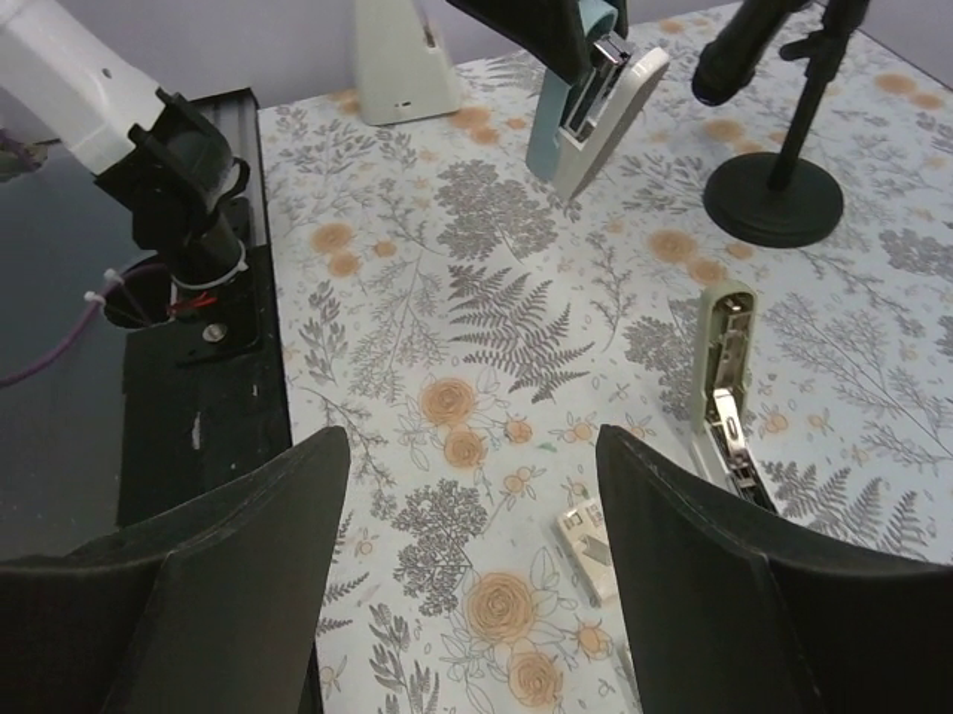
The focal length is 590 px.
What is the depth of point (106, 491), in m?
0.406
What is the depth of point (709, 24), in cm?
71.5
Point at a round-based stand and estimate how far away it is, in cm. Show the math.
Location: (795, 216)
Edges: (706, 188), (842, 214)
Size in the image = √((842 - 706)² + (214 - 188)²) = 138 px
Physical size ≈ 11.1 cm
Depth = focal length · physical size / size in the image = 590 · 11.1 / 138 = 47.5 cm
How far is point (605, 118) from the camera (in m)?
0.276
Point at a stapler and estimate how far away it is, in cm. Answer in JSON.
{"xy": [597, 88], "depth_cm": 27.6}
